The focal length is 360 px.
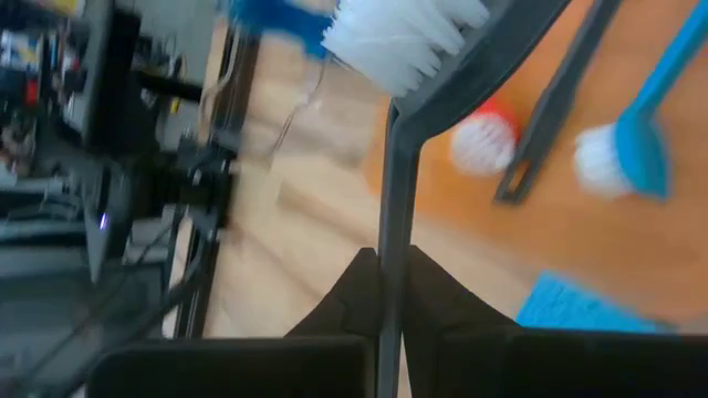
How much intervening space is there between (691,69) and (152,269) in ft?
6.112

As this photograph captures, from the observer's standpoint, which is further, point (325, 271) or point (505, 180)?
point (325, 271)

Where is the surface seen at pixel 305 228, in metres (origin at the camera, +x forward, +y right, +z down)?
(0.408, -0.051, 0.030)

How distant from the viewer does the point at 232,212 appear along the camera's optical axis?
54.3cm

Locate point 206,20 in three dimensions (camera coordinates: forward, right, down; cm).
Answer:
(291.3, -117.9, -148.1)

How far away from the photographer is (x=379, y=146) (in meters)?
0.332

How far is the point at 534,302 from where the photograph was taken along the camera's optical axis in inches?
8.46

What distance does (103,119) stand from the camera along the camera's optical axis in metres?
0.737

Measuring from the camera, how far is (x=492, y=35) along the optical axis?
0.211ft

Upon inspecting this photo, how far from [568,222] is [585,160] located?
1.91 inches

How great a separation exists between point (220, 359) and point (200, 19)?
3595mm

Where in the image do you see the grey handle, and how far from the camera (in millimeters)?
(389, 199), 84 millimeters

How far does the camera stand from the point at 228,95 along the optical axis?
0.541 meters

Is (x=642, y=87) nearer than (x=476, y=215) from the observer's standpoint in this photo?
Yes

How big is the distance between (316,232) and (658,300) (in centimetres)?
28.8

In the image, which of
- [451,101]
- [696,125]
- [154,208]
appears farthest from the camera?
[154,208]

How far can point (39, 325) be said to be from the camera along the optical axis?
1354mm

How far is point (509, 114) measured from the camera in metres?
0.232
